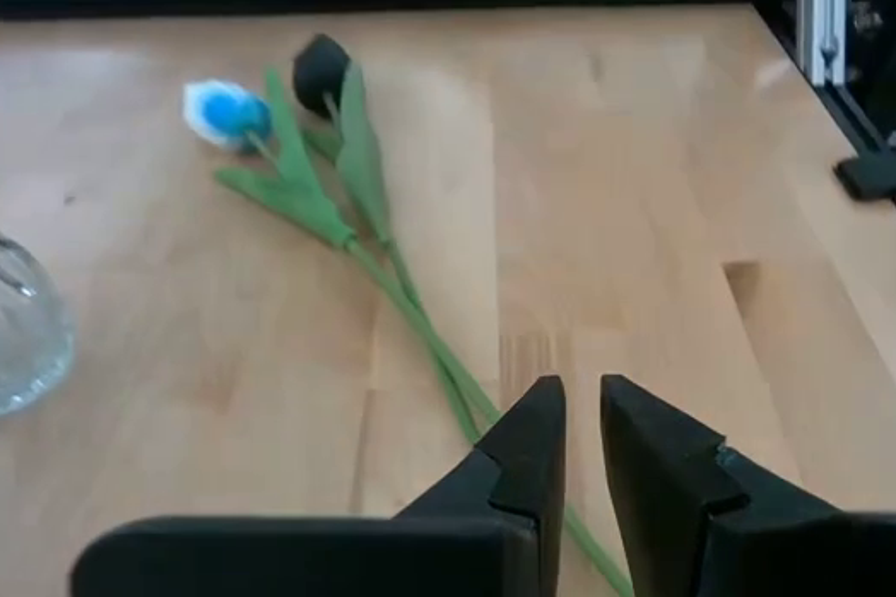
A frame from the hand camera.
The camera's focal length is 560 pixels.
Suppose a check flags an error unless the dark bud sits right of the gripper from the camera's view. Would the check pass?
Answer:
No
If a wipe transition reveals the image starting from the right edge, is the gripper revealed before or after the leaf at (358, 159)?
Answer:
Before
